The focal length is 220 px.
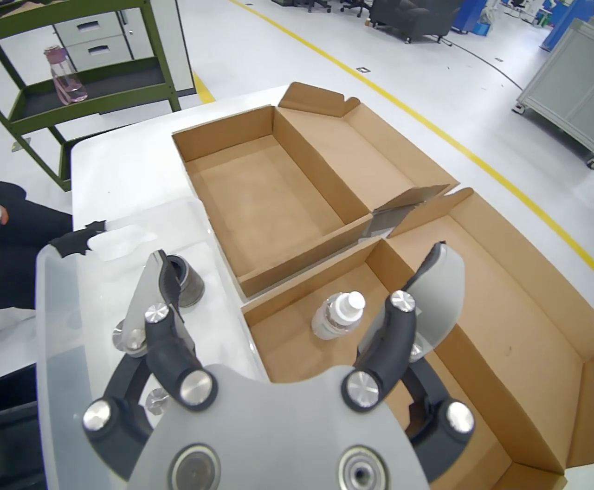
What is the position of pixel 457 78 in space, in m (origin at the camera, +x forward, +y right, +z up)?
(1.903, 1.556, 1.471)

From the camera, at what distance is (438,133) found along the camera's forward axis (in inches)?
56.91

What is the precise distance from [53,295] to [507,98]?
9.868 feet

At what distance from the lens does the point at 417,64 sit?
2.00 m

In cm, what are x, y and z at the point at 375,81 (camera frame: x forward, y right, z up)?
(177.1, 70.5, 128.7)

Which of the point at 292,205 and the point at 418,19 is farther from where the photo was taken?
the point at 418,19

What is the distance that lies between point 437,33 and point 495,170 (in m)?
2.15

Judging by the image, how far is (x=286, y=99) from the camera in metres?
0.44

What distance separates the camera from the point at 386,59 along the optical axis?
202.5 cm

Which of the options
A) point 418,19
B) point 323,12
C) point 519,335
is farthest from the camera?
point 323,12

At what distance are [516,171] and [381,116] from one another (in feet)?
3.09

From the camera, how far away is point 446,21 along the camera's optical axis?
216.9cm

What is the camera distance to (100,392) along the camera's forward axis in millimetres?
255

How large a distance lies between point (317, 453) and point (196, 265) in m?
0.33

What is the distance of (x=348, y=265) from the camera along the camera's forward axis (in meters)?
0.31

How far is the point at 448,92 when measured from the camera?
5.756 feet

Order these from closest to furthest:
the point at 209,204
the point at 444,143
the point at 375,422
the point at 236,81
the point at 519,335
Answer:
the point at 375,422 → the point at 519,335 → the point at 209,204 → the point at 444,143 → the point at 236,81

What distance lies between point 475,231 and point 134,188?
629mm

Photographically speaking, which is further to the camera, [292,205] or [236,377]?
[292,205]

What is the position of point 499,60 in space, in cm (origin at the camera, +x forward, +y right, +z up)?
(225.5, 243.4, 204.6)

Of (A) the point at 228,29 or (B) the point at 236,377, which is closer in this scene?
(B) the point at 236,377

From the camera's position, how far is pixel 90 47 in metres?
1.18

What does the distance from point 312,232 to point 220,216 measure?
0.527 ft
